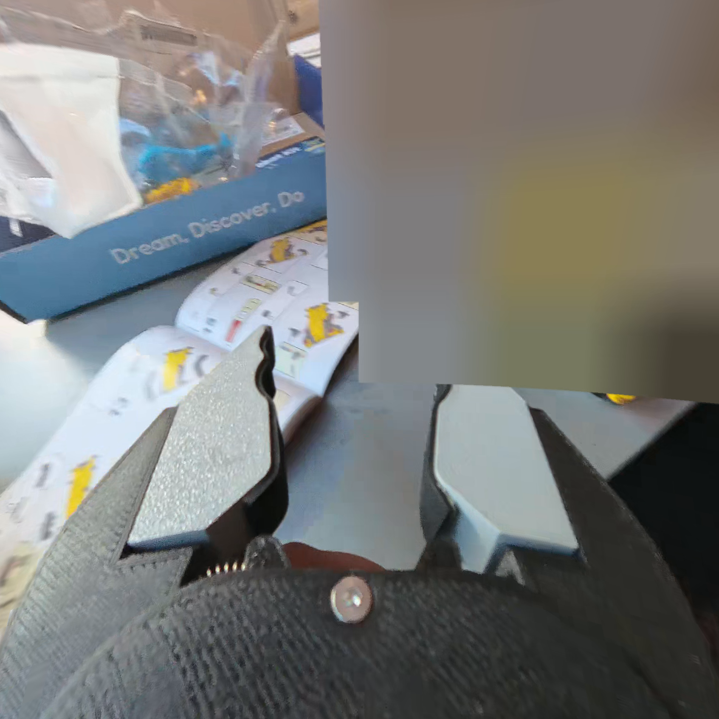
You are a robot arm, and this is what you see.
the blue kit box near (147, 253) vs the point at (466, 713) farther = the blue kit box near (147, 253)
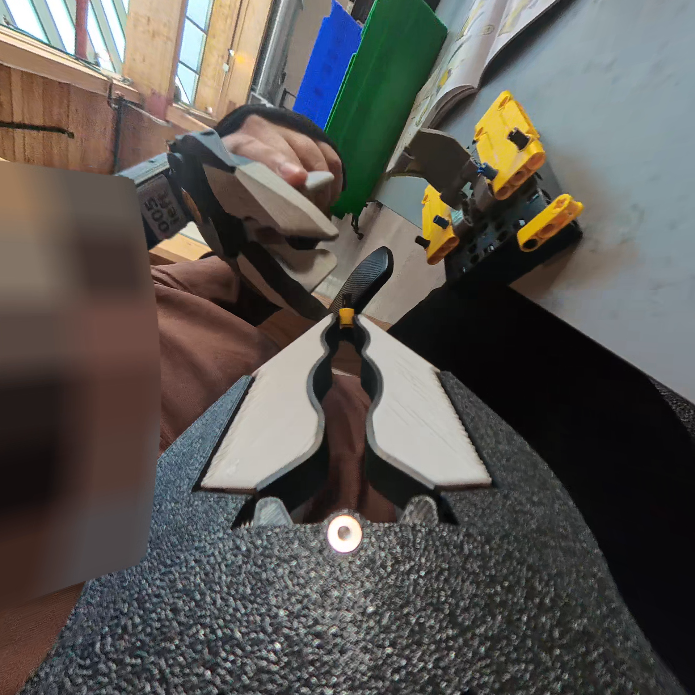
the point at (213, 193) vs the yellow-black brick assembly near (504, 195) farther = the point at (213, 193)
